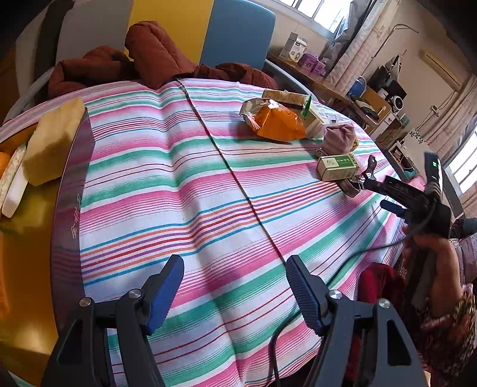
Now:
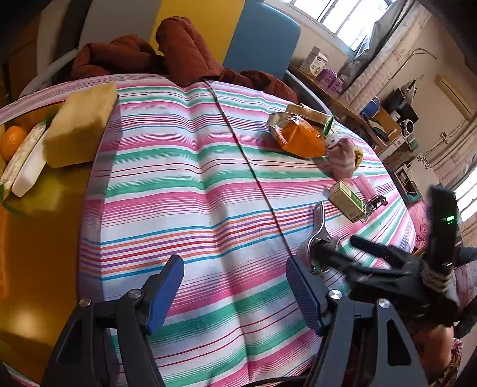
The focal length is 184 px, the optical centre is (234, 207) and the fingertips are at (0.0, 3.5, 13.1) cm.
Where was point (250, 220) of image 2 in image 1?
[224, 212]
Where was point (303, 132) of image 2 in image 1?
[277, 115]
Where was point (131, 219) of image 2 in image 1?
[106, 224]
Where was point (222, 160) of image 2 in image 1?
[193, 154]
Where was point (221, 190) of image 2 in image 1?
[192, 185]
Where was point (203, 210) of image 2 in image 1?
[175, 207]
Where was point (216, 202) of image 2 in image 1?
[189, 198]
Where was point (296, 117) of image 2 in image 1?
[269, 101]
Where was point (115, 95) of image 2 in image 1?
[83, 109]
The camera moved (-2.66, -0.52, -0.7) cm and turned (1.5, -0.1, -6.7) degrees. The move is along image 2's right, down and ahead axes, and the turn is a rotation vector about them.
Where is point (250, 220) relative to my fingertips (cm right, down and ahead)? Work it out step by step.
In image 1: (224, 212)
Lens distortion: small
Without the rotation = (224, 212) rotated by (-1.5, 0.1, 6.7) degrees = (224, 216)
Shift in x = 224 - 250 = -26 px
Pixels from centre = 224 - 234 = -10 px
Depth = (focal length * move right - pixels from centre * move ahead) / shift = (184 * (-2.66) - (-10) * (-0.7)) / (-26) = (-489.44 - 7) / (-26) = -496.44 / (-26) = 19.1 cm
Right of the camera = (x - centre x) * depth / focal length = (250 - 234) * 19.1 / 184 = 1.7 cm
Down from the camera = (y - centre y) * depth / focal length = (220 - 207) * 19.1 / 184 = 1.3 cm
From the fingertips = (right, down, depth) - fingertips = (1.7, 1.3, 19.1) - (0.0, 3.5, 13.1) = (1.7, -2.2, 6.0) cm
Between the fingers? no
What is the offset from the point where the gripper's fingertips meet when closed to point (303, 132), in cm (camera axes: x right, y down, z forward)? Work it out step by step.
In image 1: (277, 115)
Lens distortion: too large to triangulate
Depth by eye: about 24.9 cm
Right of the camera: about 10.4 cm
Down from the camera: about -11.5 cm
From the fingertips = (right, down, depth) - fingertips = (10.4, -11.5, 24.9) - (0.0, 3.5, 13.1) = (10.4, -15.0, 11.8) cm
Between the fingers? no
